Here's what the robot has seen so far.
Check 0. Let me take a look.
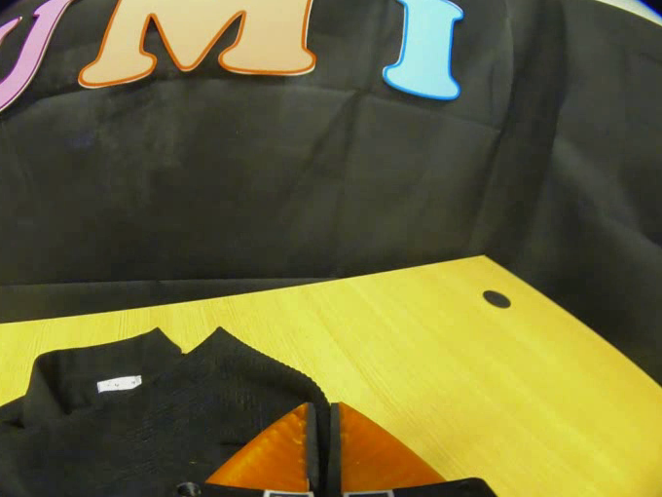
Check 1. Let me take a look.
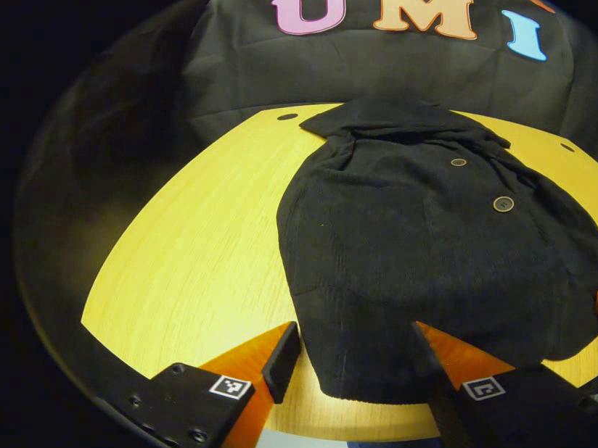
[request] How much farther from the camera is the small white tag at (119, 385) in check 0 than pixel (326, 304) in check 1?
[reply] 85 millimetres
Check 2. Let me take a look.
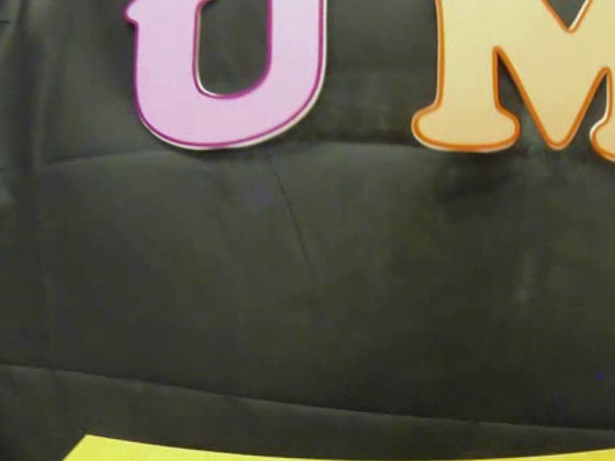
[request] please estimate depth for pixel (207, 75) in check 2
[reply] 482 millimetres
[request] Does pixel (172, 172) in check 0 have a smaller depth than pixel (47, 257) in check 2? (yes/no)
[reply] yes
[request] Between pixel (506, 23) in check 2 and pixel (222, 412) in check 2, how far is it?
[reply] 618 millimetres
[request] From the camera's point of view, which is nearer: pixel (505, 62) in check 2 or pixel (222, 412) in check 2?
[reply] pixel (505, 62) in check 2
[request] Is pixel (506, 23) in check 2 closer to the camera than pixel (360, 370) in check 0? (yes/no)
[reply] no
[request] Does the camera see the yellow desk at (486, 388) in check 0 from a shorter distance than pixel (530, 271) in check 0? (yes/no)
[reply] yes
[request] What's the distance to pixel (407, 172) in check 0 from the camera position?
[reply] 501 millimetres
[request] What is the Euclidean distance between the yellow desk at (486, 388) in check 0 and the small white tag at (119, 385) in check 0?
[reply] 381 millimetres
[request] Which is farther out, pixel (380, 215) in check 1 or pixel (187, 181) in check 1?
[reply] pixel (187, 181) in check 1
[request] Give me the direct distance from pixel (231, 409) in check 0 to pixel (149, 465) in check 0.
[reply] 92 millimetres
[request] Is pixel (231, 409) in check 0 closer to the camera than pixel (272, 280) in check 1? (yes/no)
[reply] no
